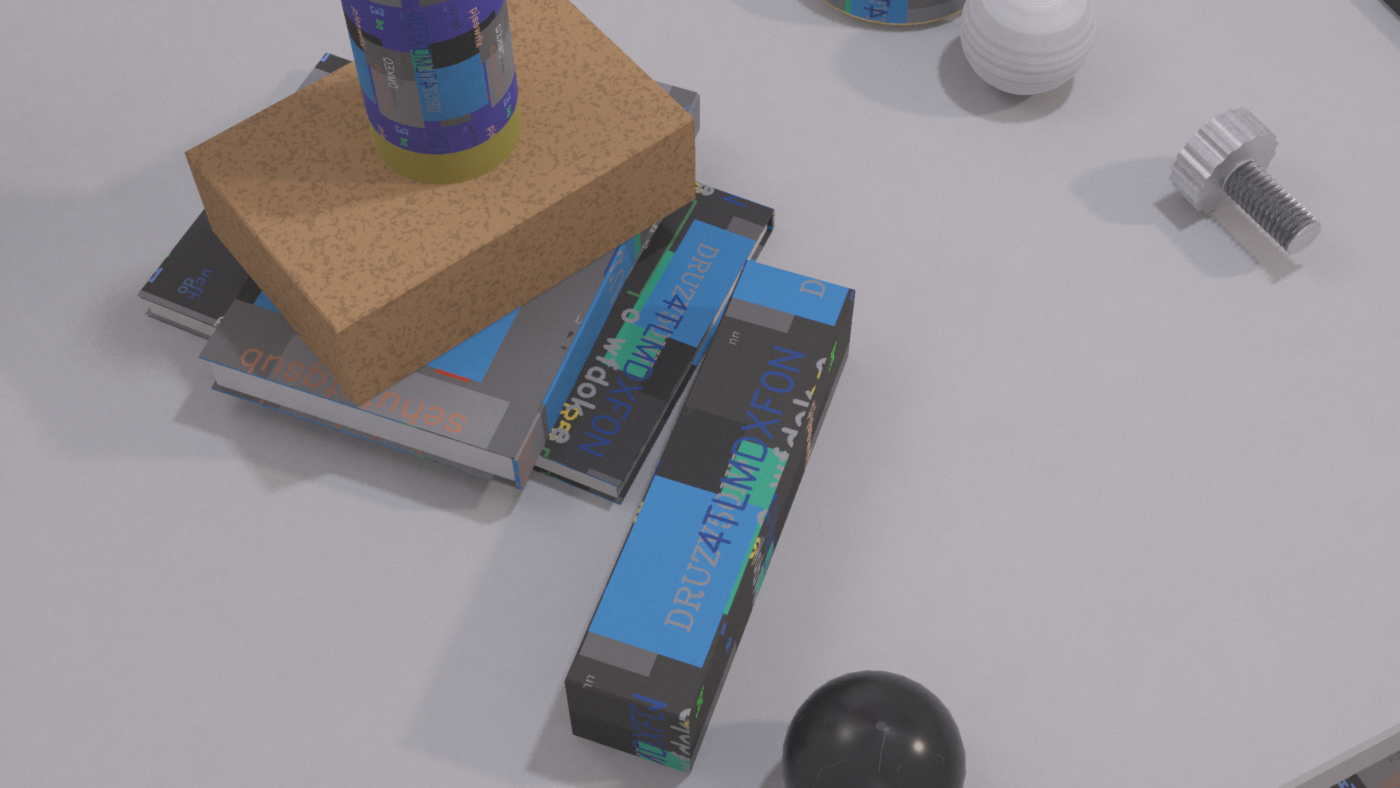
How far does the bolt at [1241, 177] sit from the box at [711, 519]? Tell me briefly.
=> Close to 24.7 cm.
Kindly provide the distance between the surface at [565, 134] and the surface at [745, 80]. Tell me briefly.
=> Approximately 13.7 cm.
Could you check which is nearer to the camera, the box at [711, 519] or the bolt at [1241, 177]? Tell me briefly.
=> The box sits closer.
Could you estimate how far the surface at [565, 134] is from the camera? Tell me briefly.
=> Roughly 61.3 cm.
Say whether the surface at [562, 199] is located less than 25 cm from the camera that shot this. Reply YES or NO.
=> NO
